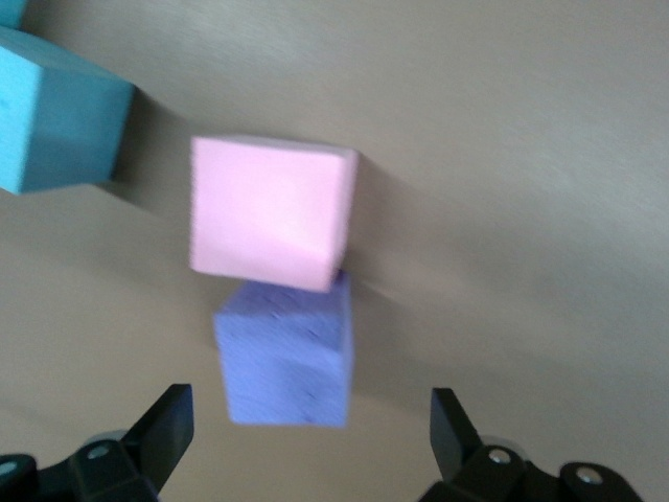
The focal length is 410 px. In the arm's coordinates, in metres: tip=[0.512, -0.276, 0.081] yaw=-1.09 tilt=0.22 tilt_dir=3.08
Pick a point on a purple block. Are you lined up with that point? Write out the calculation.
Purple block: pixel (282, 360)
Spot straight below the gripper: (322, 373)
Error right in the image ≈ -0.018 m
Error up in the image ≈ 0.006 m
Image right, in the arm's axes = (cos(yaw), sin(yaw)) = (cos(-1.09), sin(-1.09)) = (0.462, -0.887)
Image up, in the arm's axes = (-sin(yaw), cos(yaw)) = (0.887, 0.462)
Move = error right × image right + error up × image up = -0.018 × (0.462, -0.887) + 0.006 × (0.887, 0.462) = (-0.003, 0.019) m
Goal = tip + move = (0.512, -0.276) + (-0.003, 0.019) = (0.509, -0.257) m
Distance to move = √((-0.003)² + 0.019²) = 0.019 m
Lined up (within 0.02 m)? 0.019 < 0.02, so yes
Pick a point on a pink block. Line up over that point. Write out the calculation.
Pink block: pixel (269, 208)
Spot straight below the gripper: (322, 373)
Error right in the image ≈ -0.019 m
Error up in the image ≈ 0.078 m
Image right, in the arm's axes = (cos(yaw), sin(yaw)) = (cos(-1.09), sin(-1.09)) = (0.462, -0.887)
Image up, in the arm's axes = (-sin(yaw), cos(yaw)) = (0.887, 0.462)
Move = error right × image right + error up × image up = -0.019 × (0.462, -0.887) + 0.078 × (0.887, 0.462) = (0.060, 0.053) m
Goal = tip + move = (0.512, -0.276) + (0.060, 0.053) = (0.572, -0.223) m
Distance to move = √(0.060² + 0.053²) = 0.080 m
Lined up before the move (within 0.02 m)? 0.080 ≥ 0.02, so no
